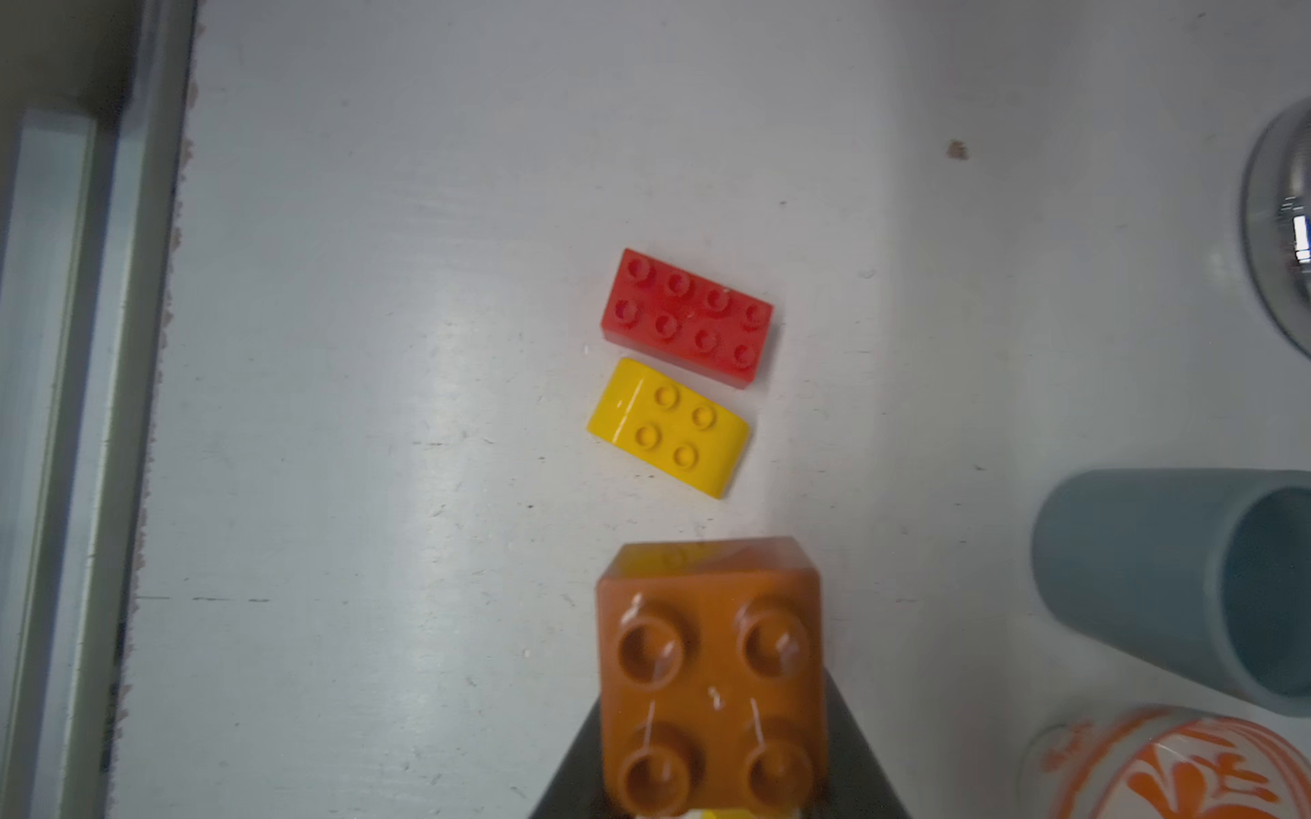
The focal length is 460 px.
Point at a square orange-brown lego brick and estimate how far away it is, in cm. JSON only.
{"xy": [710, 673], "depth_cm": 6.9}
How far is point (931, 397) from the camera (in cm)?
21.6
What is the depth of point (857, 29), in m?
0.223
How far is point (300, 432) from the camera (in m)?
0.179
